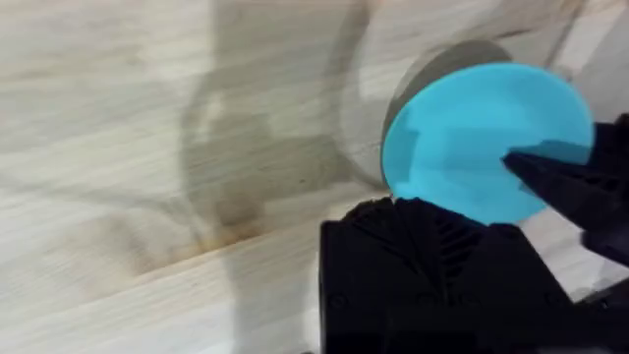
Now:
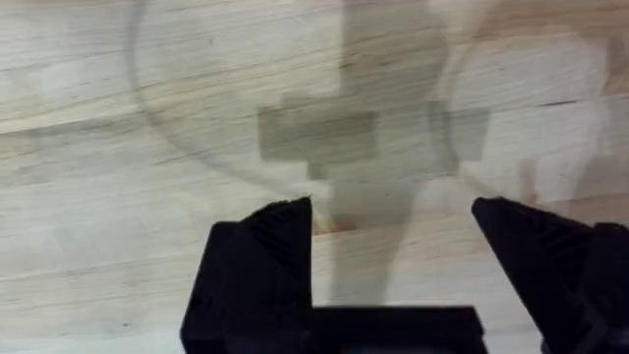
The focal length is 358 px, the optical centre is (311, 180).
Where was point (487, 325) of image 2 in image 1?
hidden
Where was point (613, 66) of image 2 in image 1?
out of view
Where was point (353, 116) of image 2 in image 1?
[239, 64]
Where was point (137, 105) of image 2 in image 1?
out of view
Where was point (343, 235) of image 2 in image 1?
[243, 245]
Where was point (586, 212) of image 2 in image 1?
hidden
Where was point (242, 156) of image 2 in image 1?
[33, 154]
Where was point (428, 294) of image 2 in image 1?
hidden
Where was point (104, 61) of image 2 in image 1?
out of view
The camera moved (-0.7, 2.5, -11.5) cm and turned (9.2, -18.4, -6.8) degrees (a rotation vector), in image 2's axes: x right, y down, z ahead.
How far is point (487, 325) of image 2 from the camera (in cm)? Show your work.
Same point in image 1: hidden, so can't triangulate
Estimated depth ≈ 38.4 cm
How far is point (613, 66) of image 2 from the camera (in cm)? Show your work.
Same point in image 1: out of view, so can't triangulate
Estimated depth ≈ 27.9 cm
